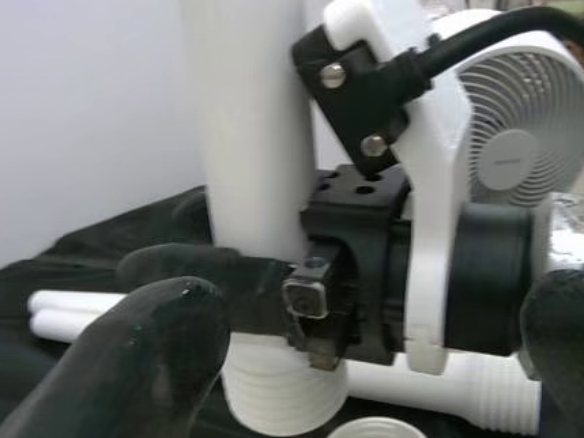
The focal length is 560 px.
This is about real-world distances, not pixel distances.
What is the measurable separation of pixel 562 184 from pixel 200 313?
2.058 ft

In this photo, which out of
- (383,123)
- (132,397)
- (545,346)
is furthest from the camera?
(383,123)

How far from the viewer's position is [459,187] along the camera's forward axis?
0.16 metres

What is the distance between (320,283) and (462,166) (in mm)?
53

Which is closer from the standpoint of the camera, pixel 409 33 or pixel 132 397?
pixel 132 397

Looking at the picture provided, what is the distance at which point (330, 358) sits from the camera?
17.7 cm

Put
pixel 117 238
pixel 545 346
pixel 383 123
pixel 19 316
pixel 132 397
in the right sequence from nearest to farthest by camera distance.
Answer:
pixel 132 397
pixel 545 346
pixel 383 123
pixel 19 316
pixel 117 238

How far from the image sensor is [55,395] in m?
0.06

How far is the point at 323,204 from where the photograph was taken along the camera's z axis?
171 mm

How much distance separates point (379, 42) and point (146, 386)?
104 mm

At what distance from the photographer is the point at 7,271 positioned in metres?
0.60

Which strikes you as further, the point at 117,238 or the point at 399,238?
the point at 117,238

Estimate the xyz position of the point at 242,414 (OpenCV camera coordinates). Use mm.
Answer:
(-19, 77, 210)

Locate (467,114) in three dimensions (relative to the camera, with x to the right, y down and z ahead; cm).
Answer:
(5.1, -3.0, 15.7)

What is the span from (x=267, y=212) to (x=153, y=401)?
0.11 meters

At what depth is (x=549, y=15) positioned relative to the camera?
139 millimetres

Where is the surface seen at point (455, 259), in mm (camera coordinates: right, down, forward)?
(49, 12, 158)

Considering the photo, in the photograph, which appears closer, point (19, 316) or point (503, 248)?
point (503, 248)

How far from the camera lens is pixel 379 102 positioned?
14.1cm

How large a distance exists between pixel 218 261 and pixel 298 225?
0.03 metres

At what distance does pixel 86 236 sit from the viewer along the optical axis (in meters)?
0.68

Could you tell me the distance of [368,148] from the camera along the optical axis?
0.15m

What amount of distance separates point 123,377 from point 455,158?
0.364 ft
